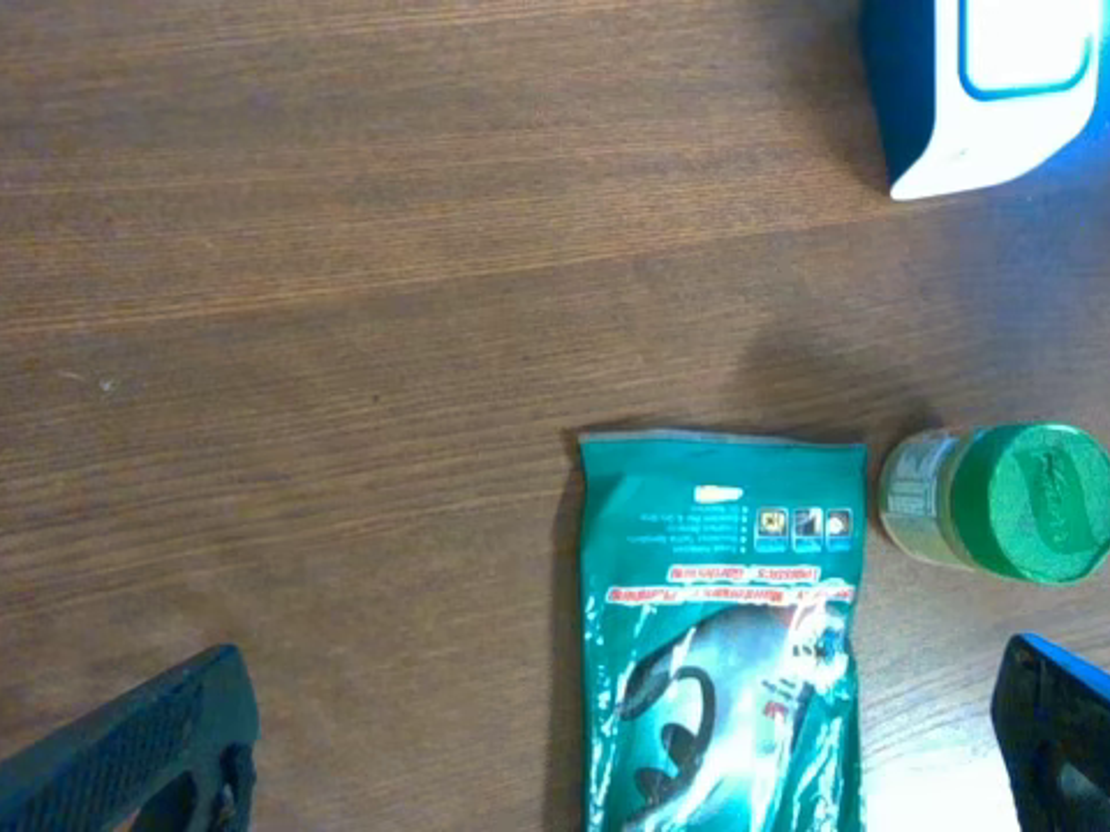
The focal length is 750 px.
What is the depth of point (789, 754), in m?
0.34
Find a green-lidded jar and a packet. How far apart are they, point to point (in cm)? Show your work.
Green-lidded jar: at (1000, 495), depth ≈ 30.0 cm
Packet: at (722, 521), depth ≈ 34.0 cm
Gap across the image ≈ 10.8 cm
Depth gap = 34.0 − 30.0 = 4.0 cm
Straight-line distance = √(gap across the image² + depth gap²) = √(10.8² + 4.0²) = 11.5 cm
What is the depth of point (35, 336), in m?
0.30
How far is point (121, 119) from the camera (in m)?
0.31
